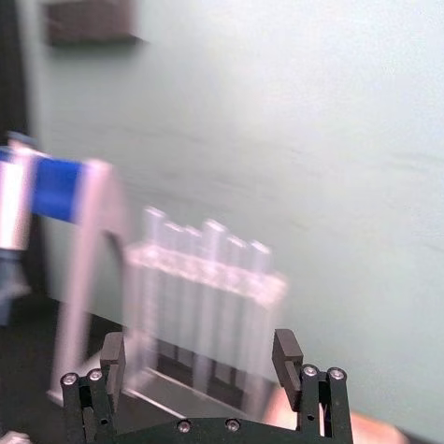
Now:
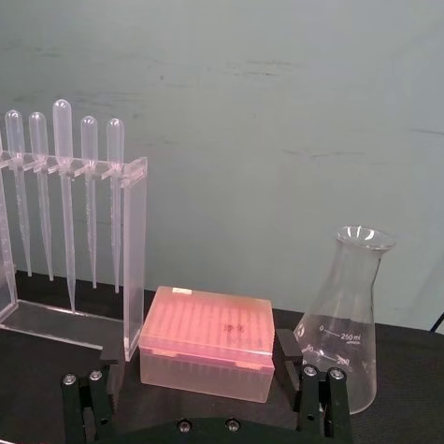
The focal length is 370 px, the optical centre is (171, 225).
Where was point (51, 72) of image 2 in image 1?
[196, 154]
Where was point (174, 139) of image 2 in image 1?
[305, 223]
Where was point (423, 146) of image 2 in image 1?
out of view
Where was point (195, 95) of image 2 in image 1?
[331, 184]
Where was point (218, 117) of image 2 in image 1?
[353, 206]
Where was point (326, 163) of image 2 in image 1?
out of view
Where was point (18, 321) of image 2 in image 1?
[149, 390]
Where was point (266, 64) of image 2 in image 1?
[412, 158]
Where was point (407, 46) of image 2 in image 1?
out of view
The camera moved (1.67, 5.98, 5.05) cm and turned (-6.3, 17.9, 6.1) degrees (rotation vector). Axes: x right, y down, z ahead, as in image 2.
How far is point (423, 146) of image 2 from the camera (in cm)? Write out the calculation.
Same point in image 1: out of view, so can't triangulate
Depth ≈ 60.6 cm
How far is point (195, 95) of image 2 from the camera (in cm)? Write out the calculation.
Same point in image 1: (331, 184)
Lens distortion: small
With the camera's turn undone = (331, 184) rotated by (6.3, -17.9, -6.1) degrees = (201, 137)
Shift in y = 137 - 95 = 42 px
Pixels from centre = 137 - 225 = -88 px
Depth = (focal length × move down - pixels from centre × move ahead) / shift = (370 × 5.98 - (-88) × 5.05) / 42 = (2212.6 - (-444.4)) / 42 = 2657 / 42 = 63.3 cm
